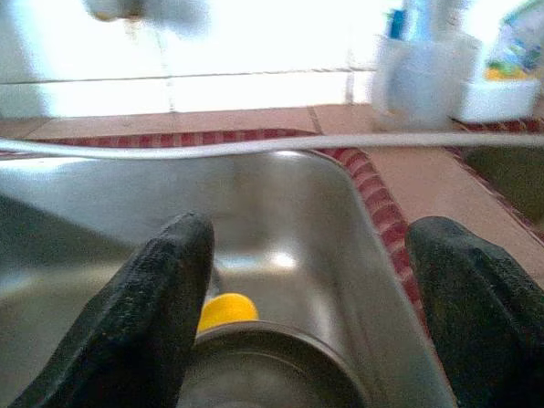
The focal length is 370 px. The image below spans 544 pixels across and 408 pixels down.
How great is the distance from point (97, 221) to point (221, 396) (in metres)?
0.218

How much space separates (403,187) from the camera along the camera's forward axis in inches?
10.11

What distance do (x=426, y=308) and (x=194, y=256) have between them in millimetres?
58

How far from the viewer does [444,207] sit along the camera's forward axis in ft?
0.763

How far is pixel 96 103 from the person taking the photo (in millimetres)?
389

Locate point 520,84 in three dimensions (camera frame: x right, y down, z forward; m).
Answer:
(0.223, -0.107, 0.326)

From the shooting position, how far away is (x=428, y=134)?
305mm

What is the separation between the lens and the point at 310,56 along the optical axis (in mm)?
379

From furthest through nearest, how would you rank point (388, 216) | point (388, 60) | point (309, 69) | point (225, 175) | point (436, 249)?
point (309, 69), point (225, 175), point (388, 60), point (388, 216), point (436, 249)

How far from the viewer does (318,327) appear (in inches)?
12.56

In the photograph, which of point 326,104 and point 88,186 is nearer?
point 88,186

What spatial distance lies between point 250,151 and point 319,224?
87mm

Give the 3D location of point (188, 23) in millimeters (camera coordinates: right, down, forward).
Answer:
(-81, -175, 358)

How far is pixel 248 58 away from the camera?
37.7 cm

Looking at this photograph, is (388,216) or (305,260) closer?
(388,216)

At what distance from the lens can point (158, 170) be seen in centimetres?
33.0

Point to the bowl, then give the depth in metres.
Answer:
[259, 372], 0.225 metres

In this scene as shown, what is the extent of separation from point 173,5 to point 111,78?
97 mm
